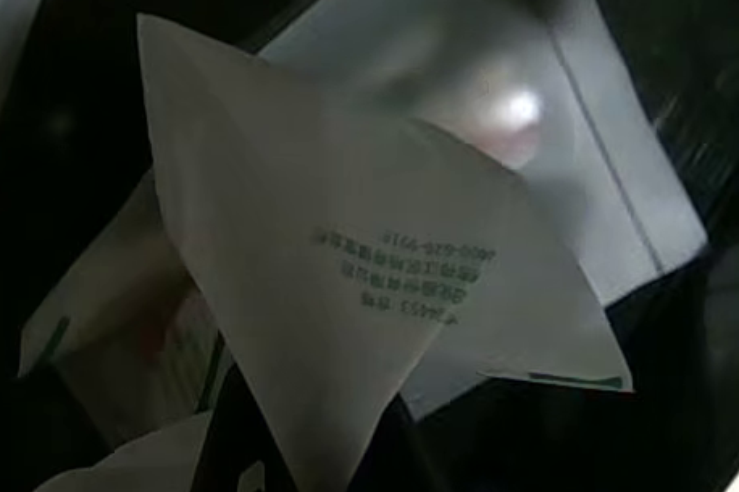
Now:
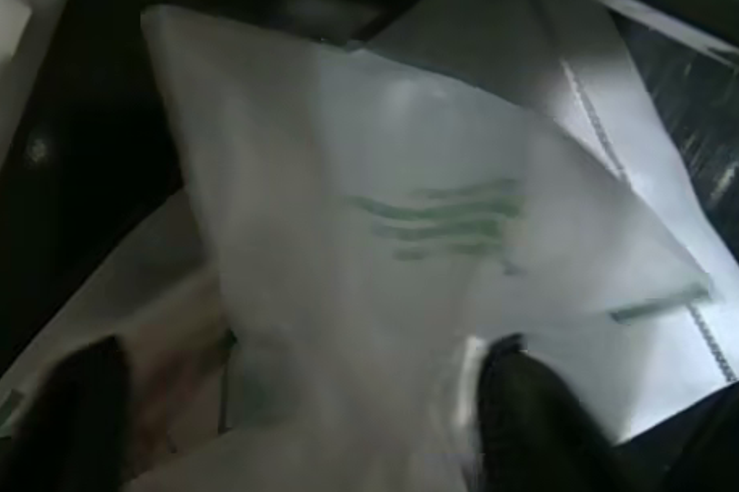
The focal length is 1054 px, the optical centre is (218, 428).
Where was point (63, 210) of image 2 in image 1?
[79, 87]
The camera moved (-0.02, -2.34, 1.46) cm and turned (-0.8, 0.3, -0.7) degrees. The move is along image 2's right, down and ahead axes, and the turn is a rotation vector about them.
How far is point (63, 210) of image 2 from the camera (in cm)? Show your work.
Same point in image 1: (79, 87)
Lens distortion: small
With the camera's turn undone = (79, 87) rotated by (0.8, -0.3, 0.7) degrees = (77, 69)
Shift in y = 69 − 210 = -141 px
Pixels from centre = 69 − 428 = -359 px
Depth = (focal length × move down − pixels from centre × move ahead) / shift = (1054 × (-2.34) − (-359) × 1.46) / (-141) = (-2466.36 − (-524.14)) / (-141) = -1942.22 / (-141) = 13.8 cm
